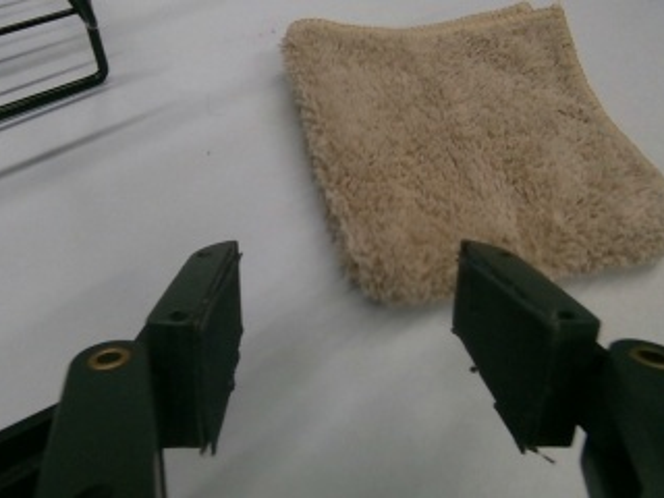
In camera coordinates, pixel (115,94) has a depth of 17.7 centimetres.
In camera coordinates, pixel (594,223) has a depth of 15.9 centimetres.
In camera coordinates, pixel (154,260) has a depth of 14.3 centimetres.
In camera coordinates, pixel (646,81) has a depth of 23.5 centimetres.
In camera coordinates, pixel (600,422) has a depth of 6.8 centimetres.
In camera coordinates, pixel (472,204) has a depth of 15.7 centimetres.
